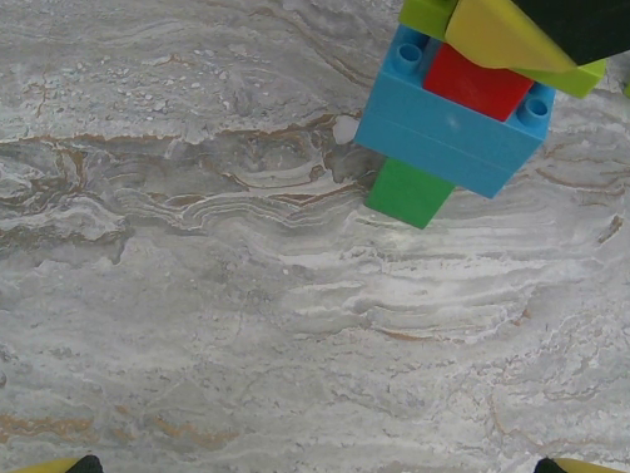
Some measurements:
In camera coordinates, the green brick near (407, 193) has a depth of 0.22 meters.
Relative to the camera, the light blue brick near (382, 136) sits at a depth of 0.19 meters.
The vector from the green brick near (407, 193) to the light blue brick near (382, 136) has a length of 0.04 meters.
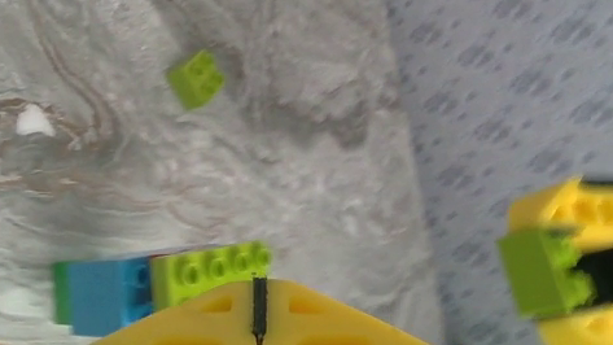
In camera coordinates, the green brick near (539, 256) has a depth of 0.20 meters.
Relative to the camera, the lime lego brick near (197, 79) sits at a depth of 0.36 meters.
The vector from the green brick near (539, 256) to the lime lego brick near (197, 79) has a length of 0.24 meters.
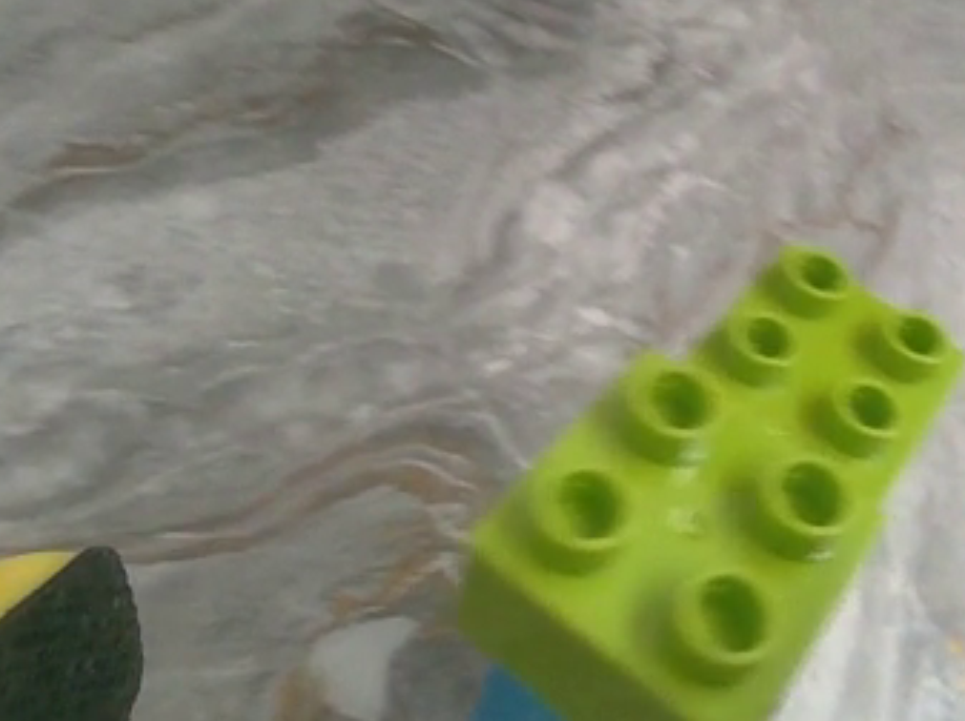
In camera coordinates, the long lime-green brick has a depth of 0.11 meters.
